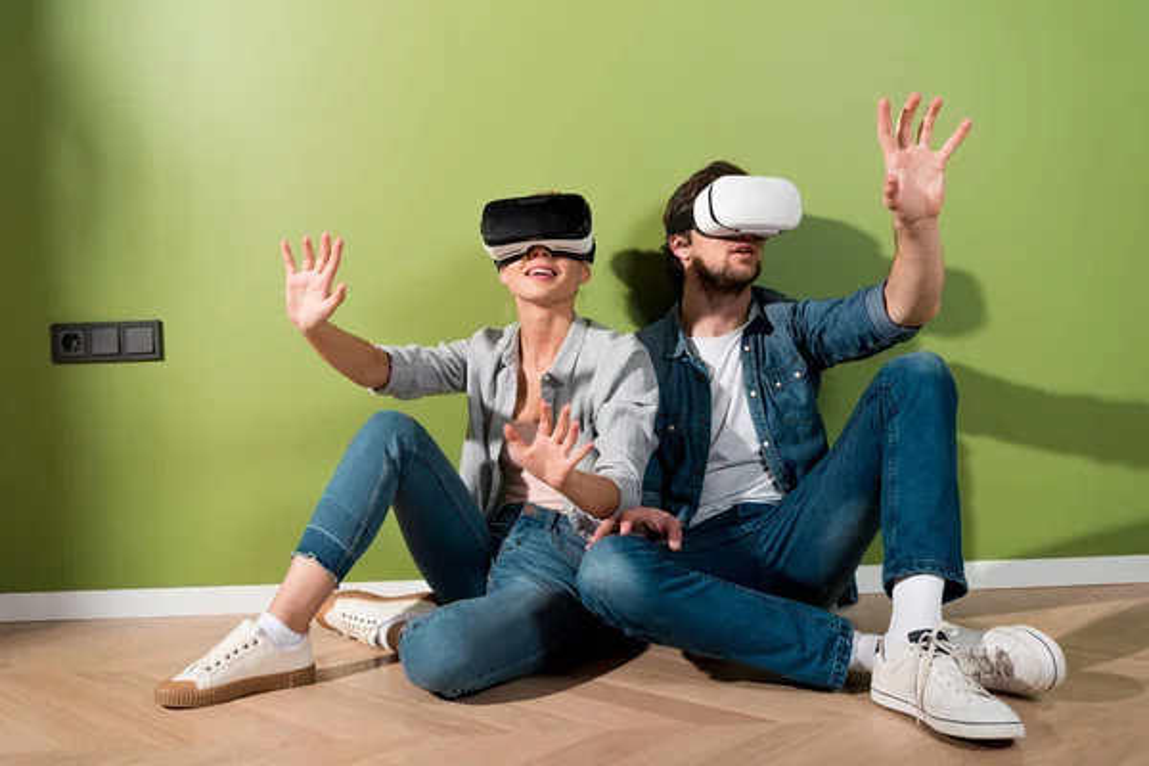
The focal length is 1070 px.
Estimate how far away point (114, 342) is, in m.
2.336
